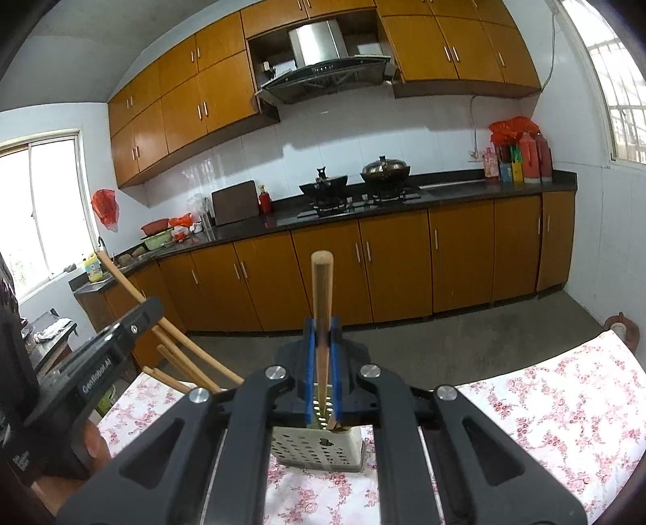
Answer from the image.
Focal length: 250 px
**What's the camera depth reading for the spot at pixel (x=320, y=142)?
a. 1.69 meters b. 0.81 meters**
a.

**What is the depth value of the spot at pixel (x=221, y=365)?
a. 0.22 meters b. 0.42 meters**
a.

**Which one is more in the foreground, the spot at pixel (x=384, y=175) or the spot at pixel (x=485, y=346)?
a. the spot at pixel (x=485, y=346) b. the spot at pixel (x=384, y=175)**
a.

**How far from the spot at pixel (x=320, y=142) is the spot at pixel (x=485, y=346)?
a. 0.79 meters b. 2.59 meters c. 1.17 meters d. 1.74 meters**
d.

